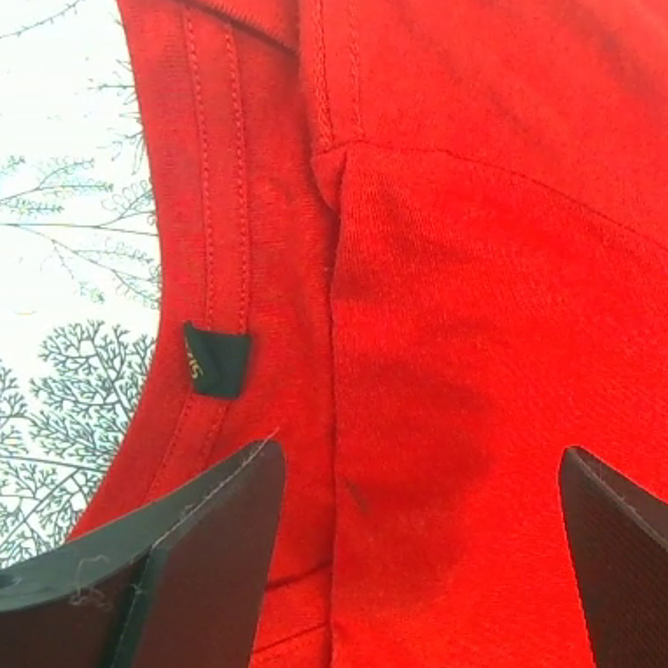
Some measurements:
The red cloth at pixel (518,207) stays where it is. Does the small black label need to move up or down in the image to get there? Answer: up
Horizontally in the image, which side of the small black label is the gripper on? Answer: right
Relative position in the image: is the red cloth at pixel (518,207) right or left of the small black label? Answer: right
